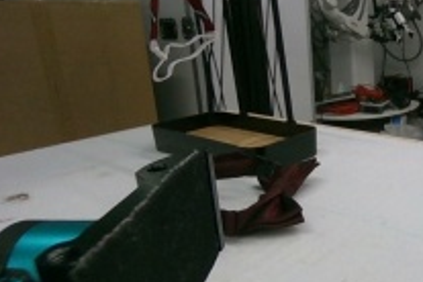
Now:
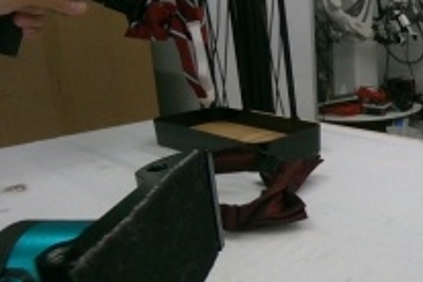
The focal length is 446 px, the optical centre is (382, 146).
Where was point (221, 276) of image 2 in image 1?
[221, 281]
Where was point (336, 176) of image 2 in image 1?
[332, 179]
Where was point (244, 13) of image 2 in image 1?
[239, 15]
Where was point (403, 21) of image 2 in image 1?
[399, 19]
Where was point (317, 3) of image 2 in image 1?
[313, 2]
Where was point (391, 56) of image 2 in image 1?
[387, 54]
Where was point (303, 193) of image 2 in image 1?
[300, 196]
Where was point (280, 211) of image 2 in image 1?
[278, 215]
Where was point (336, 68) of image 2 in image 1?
[333, 67]
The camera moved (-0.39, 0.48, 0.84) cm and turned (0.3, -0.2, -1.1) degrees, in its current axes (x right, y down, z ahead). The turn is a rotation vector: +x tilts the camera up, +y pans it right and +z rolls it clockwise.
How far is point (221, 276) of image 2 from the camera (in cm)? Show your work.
Same point in image 1: (221, 281)
Lens distortion: small
With the camera's turn undone = (221, 281) rotated by (-0.3, 0.2, 1.1) degrees = (220, 280)
Shift in y = 280 - 276 = 4 px, too small to triangulate
Depth by eye: about 25.7 cm
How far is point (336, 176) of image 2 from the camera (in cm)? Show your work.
Same point in image 1: (332, 179)
Lens distortion: small
With the camera's turn undone = (332, 179) rotated by (-0.3, 0.2, 1.1) degrees = (333, 180)
Shift in y = 180 - 176 = 4 px, too small to triangulate
Depth by eye: about 42.0 cm
